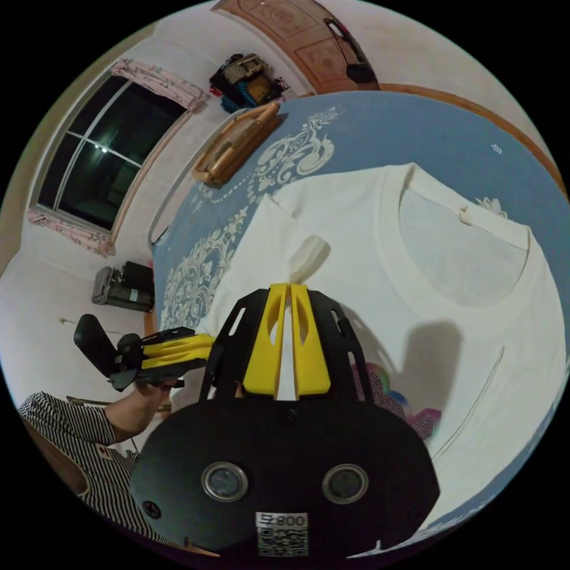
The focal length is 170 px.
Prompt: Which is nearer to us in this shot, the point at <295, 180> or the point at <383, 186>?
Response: Pretty sure it's the point at <383, 186>.

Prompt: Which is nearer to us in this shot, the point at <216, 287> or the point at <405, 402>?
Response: Pretty sure it's the point at <405, 402>.

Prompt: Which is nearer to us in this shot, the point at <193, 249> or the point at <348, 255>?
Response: Pretty sure it's the point at <348, 255>.

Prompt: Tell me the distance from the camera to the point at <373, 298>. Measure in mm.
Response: I'd say 211 millimeters.

